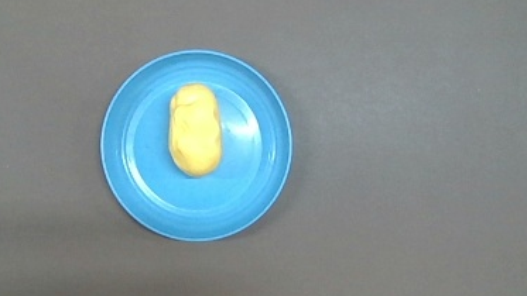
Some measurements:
estimated width of the light-blue plate - 19.7 centimeters
